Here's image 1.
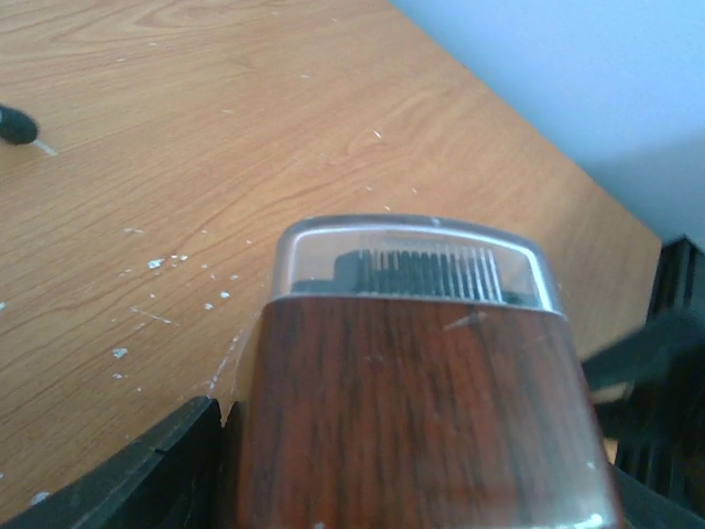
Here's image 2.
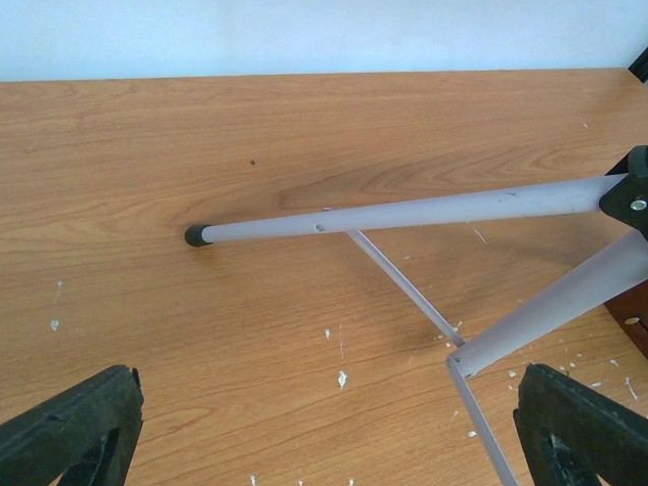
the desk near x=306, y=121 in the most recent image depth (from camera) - 46.8 cm
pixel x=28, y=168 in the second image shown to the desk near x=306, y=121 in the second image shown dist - 28.2 cm
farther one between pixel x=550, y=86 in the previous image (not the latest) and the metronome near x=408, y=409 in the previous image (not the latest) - pixel x=550, y=86 in the previous image (not the latest)
